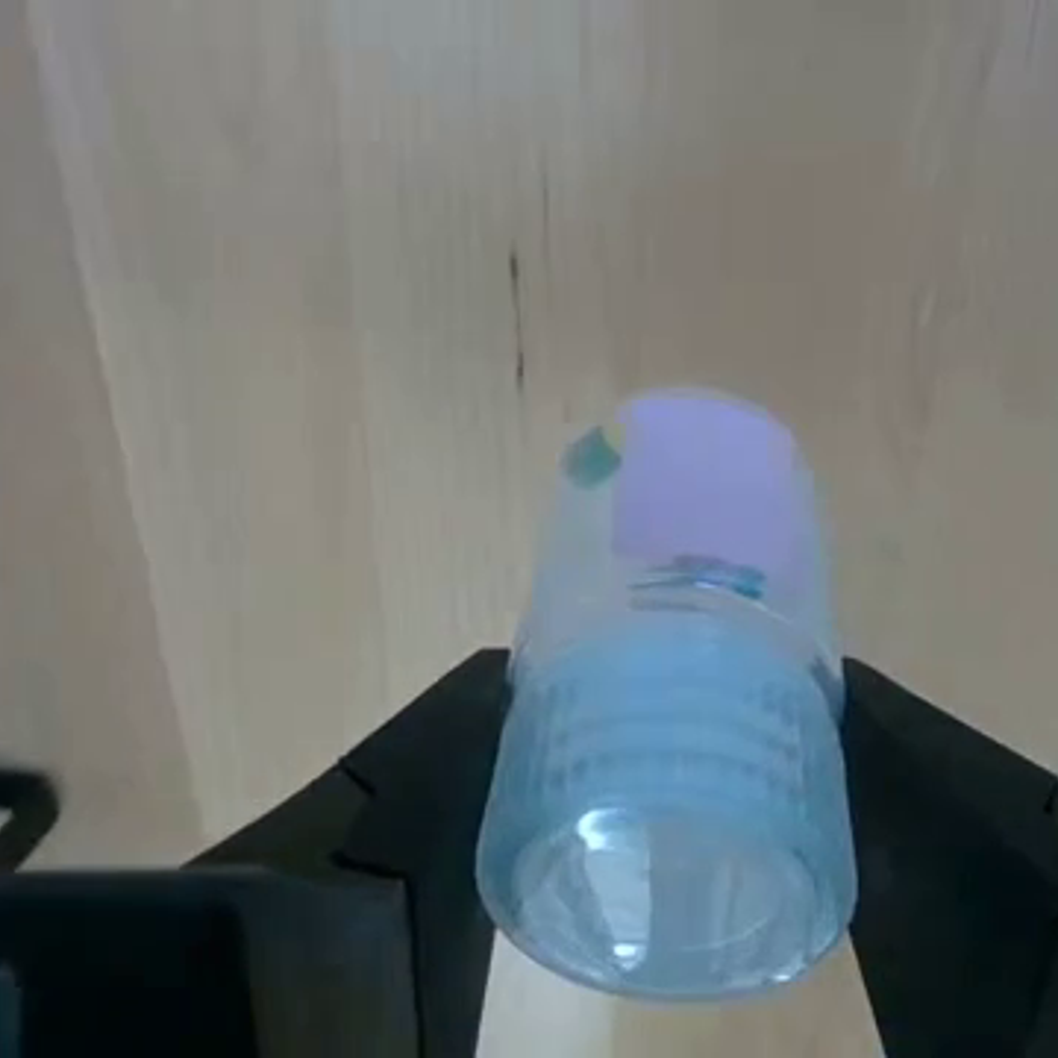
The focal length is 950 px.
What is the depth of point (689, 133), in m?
0.14
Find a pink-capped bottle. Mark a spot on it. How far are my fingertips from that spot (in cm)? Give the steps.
Where the fingertips would meet: pixel (675, 704), depth ≈ 11.0 cm
Pink-capped bottle: pixel (665, 692), depth ≈ 7.9 cm
Ahead = object depth − fingertip depth = 7.9 − 11.0 = -3.1 cm
Right of the fingertips ≈ -0.4 cm
Down from the fingertips ≈ -0.6 cm
Distance = √(ahead² + right² + down²) = √((-3.1)² + (-0.4)² + (-0.6)²) = 3.2 cm
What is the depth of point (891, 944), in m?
0.08
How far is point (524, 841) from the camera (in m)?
0.07
